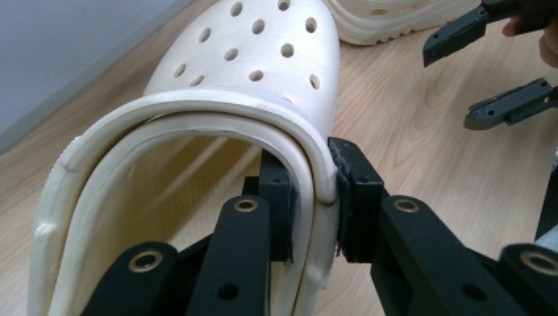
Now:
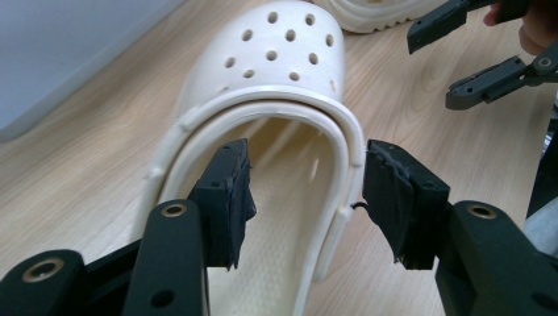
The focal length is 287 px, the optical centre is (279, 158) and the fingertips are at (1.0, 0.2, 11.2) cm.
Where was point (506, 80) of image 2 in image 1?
[530, 103]
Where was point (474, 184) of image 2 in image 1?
[479, 207]
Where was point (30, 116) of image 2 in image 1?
[12, 134]
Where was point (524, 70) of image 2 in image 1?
[550, 93]
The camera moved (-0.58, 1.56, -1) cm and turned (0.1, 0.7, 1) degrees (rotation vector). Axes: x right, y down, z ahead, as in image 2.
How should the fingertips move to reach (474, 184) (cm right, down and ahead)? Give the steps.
Match in image 1: (479, 207)
Lens distortion: small
Without the rotation = (479, 207) rotated by (-0.1, -0.7, -1) degrees = (475, 204)
Shift in y = 204 - 184 = 20 px
Pixels from centre = 204 - 158 = 46 px
Depth = (focal length × move down - pixels from centre × move ahead) / shift = (287 × 1.56 - 46 × (-1)) / 20 = (447.72 - (-46)) / 20 = 493.72 / 20 = 24.7 cm
Right of the camera ≈ 17.0 cm
Down from the camera ≈ 2.3 cm
Offset = (right, down, depth) - fingertips = (17.0, 2.3, 24.7) - (1.0, 0.2, 11.2) = (16.0, 2.1, 13.5) cm
Between the fingers? no
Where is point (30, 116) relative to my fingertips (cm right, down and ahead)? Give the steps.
Match in image 1: (12, 134)
Lens distortion: small
Without the rotation = (12, 134) rotated by (-0.1, -0.7, -1) degrees = (5, 139)
Shift in x = 5 - 30 = -25 px
Pixels from centre = 5 - 279 = -274 px
Depth = (focal length × move right - pixels from centre × move ahead) / shift = (287 × (-0.58) - (-274) × (-1)) / (-25) = (-166.46 - 274) / (-25) = -440.46 / (-25) = 17.6 cm
Right of the camera = (x - centre x) × depth / focal length = (30 - 279) × 17.6 / 287 = -15.3 cm
Down from the camera = (y - centre y) × depth / focal length = (116 - 158) × 17.6 / 287 = -2.6 cm
Offset = (right, down, depth) - fingertips = (-15.3, -2.6, 17.6) - (1.0, 0.2, 11.2) = (-16.3, -2.8, 6.4) cm
Between the fingers? no
